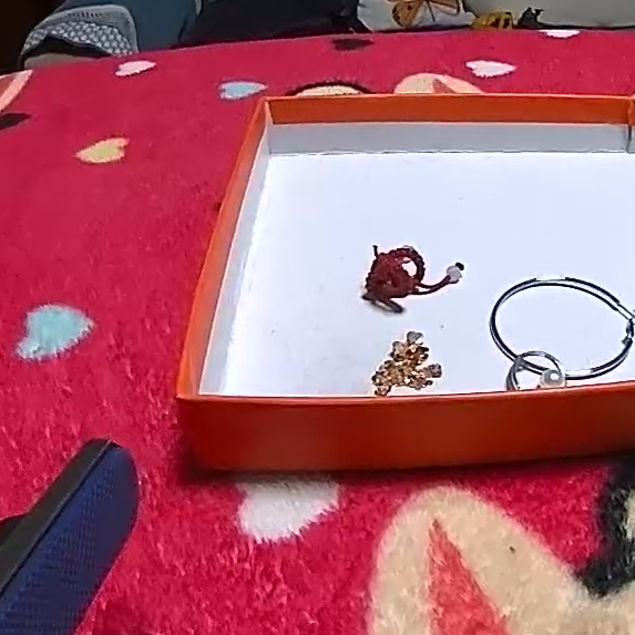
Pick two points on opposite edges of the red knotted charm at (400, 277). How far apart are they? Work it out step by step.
Physical size ≈ 2.7 cm
Endpoints: (369, 267), (439, 290)
Size in the image = √((439 - 369)² + (290 - 267)²) = 74 px
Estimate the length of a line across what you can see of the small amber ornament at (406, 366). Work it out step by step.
Physical size ≈ 2.2 cm
Endpoints: (371, 388), (429, 353)
Size in the image = √((429 - 371)² + (388 - 353)²) = 68 px
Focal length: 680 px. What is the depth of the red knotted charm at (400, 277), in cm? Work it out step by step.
Depth = focal length × physical size / size in the image = 680 × 2.7 / 74 = 24.8 cm
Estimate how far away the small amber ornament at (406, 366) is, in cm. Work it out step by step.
Depth = focal length × physical size / size in the image = 680 × 2.2 / 68 = 22.0 cm
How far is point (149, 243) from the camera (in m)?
0.28
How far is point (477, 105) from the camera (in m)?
0.32
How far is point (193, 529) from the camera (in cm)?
16.2
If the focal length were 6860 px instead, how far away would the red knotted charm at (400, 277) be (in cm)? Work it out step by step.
Depth = focal length × physical size / size in the image = 6860 × 2.7 / 74 = 250.3 cm
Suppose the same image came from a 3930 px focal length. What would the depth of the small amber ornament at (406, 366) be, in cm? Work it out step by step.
Depth = focal length × physical size / size in the image = 3930 × 2.2 / 68 = 127.1 cm
